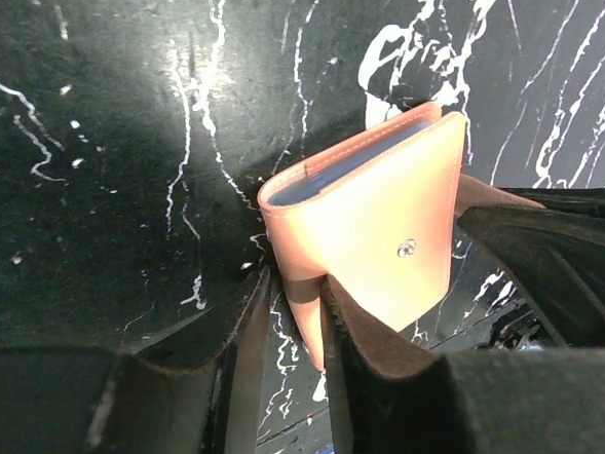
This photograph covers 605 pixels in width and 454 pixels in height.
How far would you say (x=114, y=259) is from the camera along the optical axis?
11.2 centimetres

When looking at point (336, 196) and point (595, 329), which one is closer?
point (336, 196)

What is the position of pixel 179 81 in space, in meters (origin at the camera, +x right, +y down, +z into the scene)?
(-0.029, -0.035, 0.095)

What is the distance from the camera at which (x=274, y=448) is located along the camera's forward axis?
24.9 cm

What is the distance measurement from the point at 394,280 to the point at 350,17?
0.10 m

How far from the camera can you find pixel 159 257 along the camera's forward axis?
4.72 inches

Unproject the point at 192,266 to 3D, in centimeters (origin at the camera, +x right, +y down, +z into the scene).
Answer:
(-3.5, 1.3, 12.9)

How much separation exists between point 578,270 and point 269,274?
11.0 cm

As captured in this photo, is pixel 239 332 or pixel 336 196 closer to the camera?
pixel 239 332

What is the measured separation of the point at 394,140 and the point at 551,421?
0.12 metres

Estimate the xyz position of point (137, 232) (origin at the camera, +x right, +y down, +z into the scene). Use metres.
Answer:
(-0.046, 0.002, 0.111)

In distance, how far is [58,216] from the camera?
0.10 m

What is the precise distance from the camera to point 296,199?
4.81 inches

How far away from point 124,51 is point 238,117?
3.2 cm

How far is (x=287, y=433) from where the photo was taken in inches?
9.71

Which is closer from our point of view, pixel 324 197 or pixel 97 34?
pixel 97 34

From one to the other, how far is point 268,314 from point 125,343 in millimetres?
51

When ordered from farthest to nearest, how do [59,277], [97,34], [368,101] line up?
[368,101] > [59,277] > [97,34]

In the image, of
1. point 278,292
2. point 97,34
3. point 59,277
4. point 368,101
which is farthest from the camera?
point 278,292

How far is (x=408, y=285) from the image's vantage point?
17.8 cm

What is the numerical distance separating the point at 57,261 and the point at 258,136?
0.06 meters

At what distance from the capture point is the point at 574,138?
23.3 cm

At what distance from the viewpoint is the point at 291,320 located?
176 mm
